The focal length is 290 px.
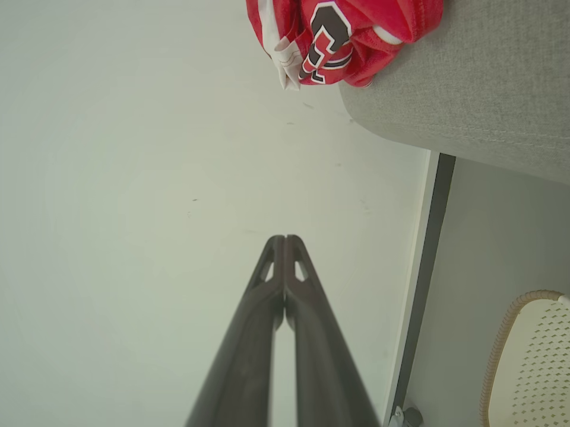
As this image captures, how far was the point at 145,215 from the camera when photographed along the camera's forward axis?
62.9 cm

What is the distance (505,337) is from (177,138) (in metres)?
0.64

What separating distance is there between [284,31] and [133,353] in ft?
2.75

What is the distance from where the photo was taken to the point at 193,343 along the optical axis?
76.8cm

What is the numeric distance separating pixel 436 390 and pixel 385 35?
0.88 m

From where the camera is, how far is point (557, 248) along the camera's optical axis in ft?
1.38

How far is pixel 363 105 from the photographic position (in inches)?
13.78

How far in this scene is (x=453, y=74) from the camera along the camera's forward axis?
0.18m

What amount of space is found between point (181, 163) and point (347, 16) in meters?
0.47

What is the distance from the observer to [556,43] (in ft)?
0.38

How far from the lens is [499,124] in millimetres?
169

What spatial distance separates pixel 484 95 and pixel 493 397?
475 millimetres

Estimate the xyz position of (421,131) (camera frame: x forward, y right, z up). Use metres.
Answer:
(0.266, 0.126, 0.076)

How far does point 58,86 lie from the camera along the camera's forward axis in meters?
0.53

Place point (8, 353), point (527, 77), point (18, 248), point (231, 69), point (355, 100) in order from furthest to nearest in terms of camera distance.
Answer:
point (8, 353)
point (18, 248)
point (231, 69)
point (355, 100)
point (527, 77)

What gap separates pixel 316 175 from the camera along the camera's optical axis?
24.81 inches

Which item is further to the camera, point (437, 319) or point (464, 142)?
point (437, 319)

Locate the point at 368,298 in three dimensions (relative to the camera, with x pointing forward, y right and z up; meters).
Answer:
(0.765, 0.229, -0.232)

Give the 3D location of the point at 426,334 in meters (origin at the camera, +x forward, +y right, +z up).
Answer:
(0.779, 0.405, -0.348)

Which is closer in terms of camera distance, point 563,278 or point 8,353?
point 563,278

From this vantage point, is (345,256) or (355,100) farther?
(345,256)

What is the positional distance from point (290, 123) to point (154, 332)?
0.62 metres

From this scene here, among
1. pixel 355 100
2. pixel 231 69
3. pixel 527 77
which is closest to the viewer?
pixel 527 77
